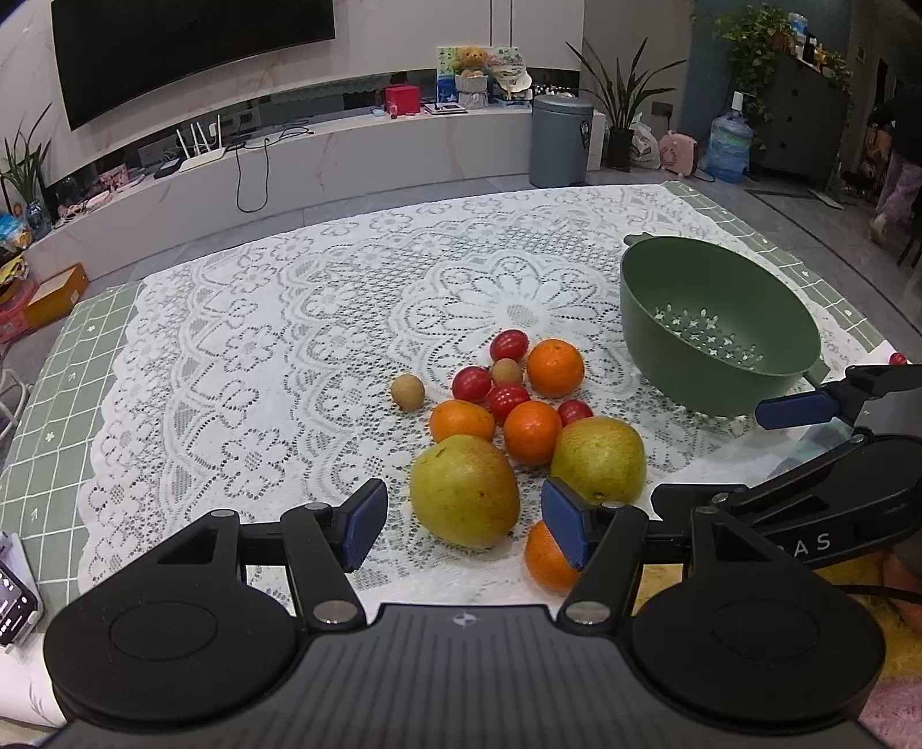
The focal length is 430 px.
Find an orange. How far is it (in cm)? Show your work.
Pixel: (555, 367)
Opposite edges: (526, 368), (584, 368)
Size in pixels = 584 - 526 = 58 px
Real size: about 4.5 cm
Distance = focal length * real size / size in pixels = 430 * 4.5 / 58 = 33.4 cm
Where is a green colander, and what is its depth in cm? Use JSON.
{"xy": [715, 331], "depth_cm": 39.8}
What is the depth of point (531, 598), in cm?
23.3
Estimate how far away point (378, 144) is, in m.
1.500
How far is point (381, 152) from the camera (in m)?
1.526
